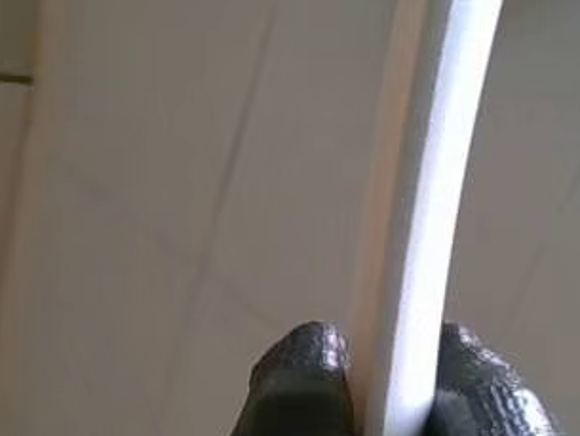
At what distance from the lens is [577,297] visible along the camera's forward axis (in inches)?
13.46

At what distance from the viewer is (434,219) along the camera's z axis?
2.68 inches

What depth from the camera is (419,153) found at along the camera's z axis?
6.8 centimetres

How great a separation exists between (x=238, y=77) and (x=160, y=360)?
0.209 meters

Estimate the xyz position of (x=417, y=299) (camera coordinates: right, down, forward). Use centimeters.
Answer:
(1.1, 0.7, 6.8)

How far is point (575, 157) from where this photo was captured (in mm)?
339

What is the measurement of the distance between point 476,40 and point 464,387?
0.031 metres

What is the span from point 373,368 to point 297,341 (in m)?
0.015

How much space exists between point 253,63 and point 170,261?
15.0cm

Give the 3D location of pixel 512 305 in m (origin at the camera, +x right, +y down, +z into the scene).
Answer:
(0.106, 0.041, 0.363)

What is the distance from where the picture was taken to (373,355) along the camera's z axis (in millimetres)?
70

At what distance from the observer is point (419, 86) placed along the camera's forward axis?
68 mm

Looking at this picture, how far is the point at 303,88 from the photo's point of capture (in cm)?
44.1

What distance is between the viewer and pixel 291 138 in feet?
1.476

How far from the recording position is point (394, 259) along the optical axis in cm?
6.8

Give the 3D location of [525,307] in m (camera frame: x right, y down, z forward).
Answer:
(0.111, 0.042, 0.358)
